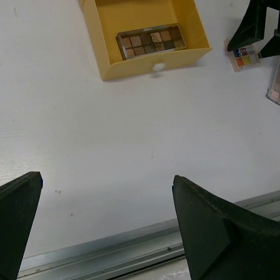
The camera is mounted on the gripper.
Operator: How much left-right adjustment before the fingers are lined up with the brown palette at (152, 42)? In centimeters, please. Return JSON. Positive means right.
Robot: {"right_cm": 7.0}
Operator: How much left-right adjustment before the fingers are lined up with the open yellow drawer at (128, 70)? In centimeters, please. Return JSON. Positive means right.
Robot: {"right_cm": 2.4}
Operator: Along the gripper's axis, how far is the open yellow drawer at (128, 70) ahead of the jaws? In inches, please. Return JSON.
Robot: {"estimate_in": 10.6}
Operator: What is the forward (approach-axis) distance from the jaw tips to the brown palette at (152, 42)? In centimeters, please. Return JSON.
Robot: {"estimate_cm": 35.2}
